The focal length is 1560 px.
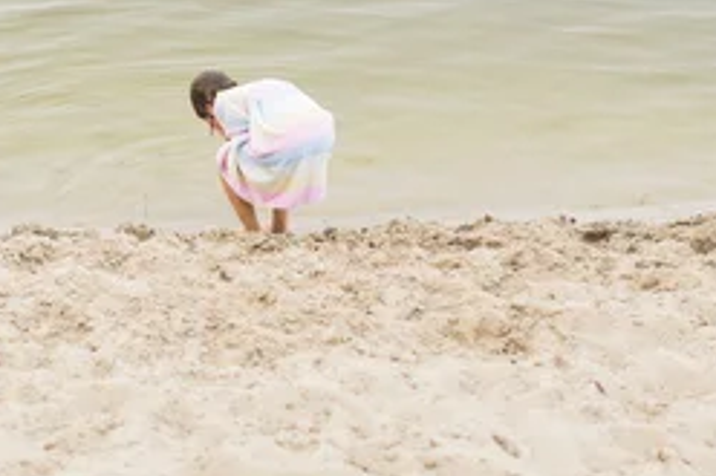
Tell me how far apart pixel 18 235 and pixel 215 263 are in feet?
3.43

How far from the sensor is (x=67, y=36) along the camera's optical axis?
9295 mm

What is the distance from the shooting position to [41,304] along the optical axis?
599 cm

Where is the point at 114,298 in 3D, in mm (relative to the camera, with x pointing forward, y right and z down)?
(6074, -950, 236)

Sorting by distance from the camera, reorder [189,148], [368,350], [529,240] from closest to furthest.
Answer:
[368,350]
[529,240]
[189,148]

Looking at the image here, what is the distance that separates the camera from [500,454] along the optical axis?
16.6 feet

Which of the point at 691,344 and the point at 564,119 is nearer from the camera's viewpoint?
the point at 691,344

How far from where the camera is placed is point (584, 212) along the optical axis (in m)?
7.57

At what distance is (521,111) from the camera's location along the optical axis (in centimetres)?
852

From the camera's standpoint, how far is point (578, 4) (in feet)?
31.7

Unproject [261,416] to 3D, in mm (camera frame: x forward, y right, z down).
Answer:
(5218, -322, 589)

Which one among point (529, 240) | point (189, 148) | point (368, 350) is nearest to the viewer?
point (368, 350)

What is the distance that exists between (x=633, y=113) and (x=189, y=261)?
301cm

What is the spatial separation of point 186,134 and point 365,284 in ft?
7.63

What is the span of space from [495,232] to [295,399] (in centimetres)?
193

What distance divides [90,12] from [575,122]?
3144mm

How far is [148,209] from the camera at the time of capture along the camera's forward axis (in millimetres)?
7629

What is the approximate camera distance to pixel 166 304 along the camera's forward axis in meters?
6.05

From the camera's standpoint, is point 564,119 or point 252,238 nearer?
point 252,238

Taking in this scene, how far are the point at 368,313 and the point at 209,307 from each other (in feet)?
2.00

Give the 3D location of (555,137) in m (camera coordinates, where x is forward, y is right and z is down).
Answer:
(8.28, 1.04, -0.53)

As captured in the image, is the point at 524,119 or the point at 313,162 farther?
the point at 524,119

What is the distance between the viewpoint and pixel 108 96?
865 centimetres
